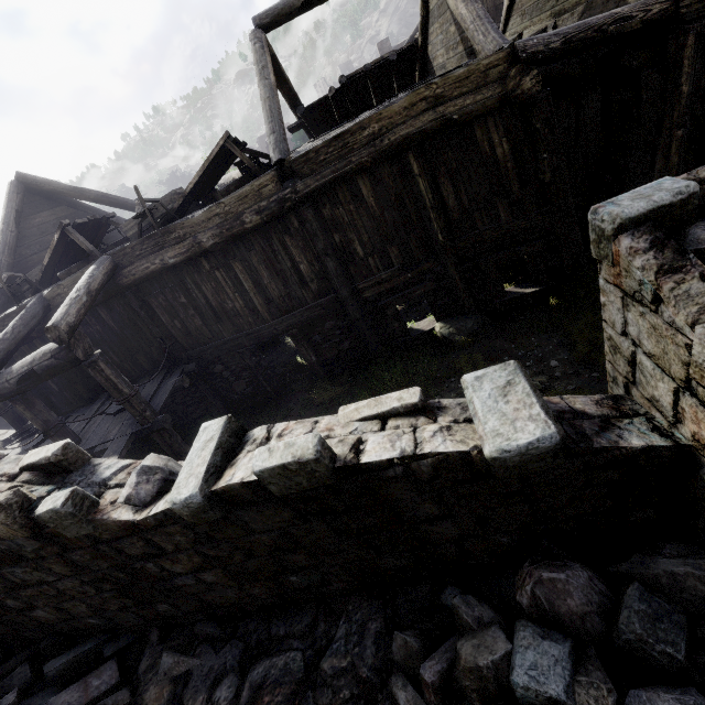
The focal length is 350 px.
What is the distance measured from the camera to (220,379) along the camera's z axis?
9.91 m

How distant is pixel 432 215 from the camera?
7.36 m

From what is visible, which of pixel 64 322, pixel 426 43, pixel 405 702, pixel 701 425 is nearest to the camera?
pixel 701 425

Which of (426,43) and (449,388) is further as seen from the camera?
(426,43)

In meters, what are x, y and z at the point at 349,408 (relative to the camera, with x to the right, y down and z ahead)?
(-0.02, 0.49, 3.10)

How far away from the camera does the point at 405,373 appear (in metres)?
7.74

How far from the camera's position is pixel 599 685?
2.22 metres

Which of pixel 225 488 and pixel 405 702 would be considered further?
pixel 405 702

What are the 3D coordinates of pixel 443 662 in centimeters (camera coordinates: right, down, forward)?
(74, 251, 285)

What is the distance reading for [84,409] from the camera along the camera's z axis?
1016 cm

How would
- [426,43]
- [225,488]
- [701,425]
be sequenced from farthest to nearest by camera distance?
1. [426,43]
2. [225,488]
3. [701,425]

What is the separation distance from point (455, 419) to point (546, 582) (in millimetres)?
1389

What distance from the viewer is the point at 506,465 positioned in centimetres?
233

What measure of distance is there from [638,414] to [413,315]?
8.36 metres

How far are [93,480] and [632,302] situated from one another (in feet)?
15.8

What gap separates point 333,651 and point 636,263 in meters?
4.24

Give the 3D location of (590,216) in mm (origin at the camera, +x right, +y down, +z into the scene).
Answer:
(1631, -930, 2410)

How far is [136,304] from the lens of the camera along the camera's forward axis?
8.56 meters

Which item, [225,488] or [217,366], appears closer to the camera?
[225,488]

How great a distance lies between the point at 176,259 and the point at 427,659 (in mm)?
8307

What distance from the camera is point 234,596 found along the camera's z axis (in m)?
3.94

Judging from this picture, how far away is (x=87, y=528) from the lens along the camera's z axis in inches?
122

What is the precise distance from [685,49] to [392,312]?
667cm
